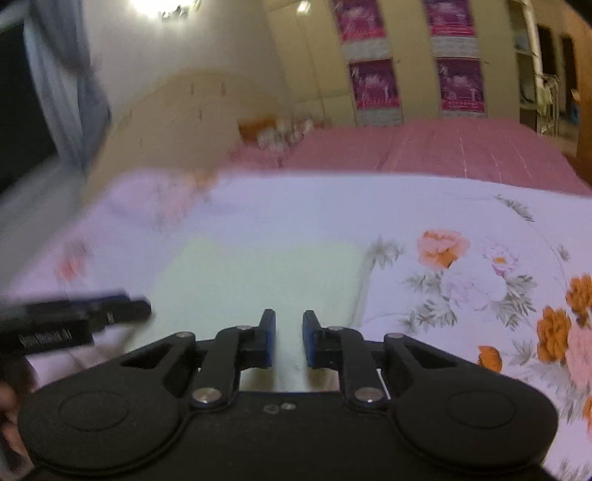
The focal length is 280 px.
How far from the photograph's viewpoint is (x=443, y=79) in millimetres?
1635

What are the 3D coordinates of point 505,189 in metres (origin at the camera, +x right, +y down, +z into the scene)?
(0.295, -0.088, 0.287)

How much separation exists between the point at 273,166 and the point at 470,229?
1.281 metres

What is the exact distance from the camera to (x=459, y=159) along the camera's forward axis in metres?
0.951

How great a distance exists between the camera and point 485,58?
52.55 inches

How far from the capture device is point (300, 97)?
2254mm

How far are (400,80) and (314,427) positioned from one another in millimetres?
2451

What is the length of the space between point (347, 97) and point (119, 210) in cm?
219.5

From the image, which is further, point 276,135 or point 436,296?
point 276,135

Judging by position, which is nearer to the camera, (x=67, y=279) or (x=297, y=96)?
(x=67, y=279)

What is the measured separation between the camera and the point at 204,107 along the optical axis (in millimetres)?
1396

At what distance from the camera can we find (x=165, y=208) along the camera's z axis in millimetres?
478

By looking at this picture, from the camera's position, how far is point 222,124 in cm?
154.0

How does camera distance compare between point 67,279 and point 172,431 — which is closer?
point 172,431

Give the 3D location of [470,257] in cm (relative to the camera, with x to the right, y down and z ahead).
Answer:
(17.2, 0.4, 22.3)

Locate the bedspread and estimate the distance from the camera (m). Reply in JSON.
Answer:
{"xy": [462, 278], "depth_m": 0.209}

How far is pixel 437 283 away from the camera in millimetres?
214

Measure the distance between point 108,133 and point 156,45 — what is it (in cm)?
63.5

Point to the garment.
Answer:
[258,281]
